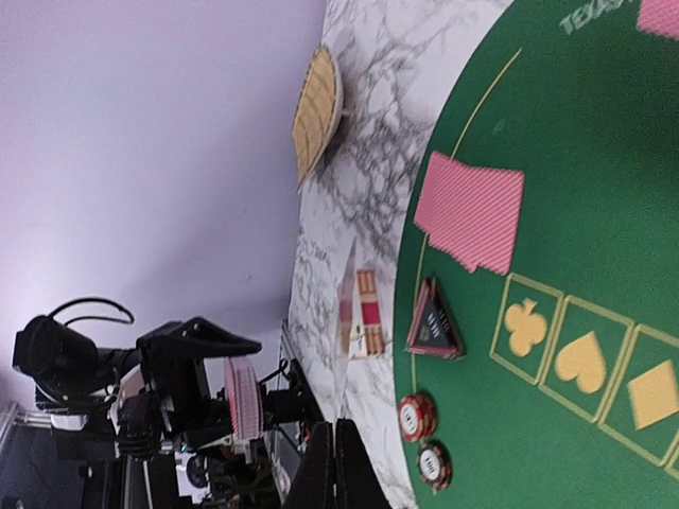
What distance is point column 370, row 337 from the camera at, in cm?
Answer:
36.2 cm
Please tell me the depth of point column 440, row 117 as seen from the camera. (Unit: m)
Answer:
0.272 m
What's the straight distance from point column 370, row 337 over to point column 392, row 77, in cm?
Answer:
26.9 cm
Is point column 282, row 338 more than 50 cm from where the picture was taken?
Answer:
yep
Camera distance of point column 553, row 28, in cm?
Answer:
15.9 cm
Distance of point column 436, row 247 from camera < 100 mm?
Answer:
nope
